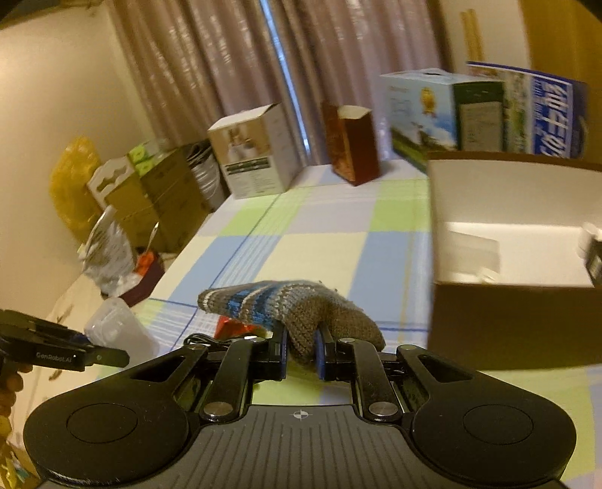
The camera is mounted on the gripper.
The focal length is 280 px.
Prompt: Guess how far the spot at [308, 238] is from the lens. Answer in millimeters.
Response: Approx. 458 mm.

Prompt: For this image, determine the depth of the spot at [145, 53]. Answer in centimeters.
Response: Approx. 122.3 cm.

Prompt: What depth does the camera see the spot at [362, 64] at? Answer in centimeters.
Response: Approx. 106.8 cm.

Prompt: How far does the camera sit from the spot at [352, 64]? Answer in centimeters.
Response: Approx. 109.1 cm.

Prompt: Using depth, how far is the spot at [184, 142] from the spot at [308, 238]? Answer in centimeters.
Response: Approx. 163.9 cm.

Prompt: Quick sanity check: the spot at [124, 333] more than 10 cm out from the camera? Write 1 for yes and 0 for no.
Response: 1

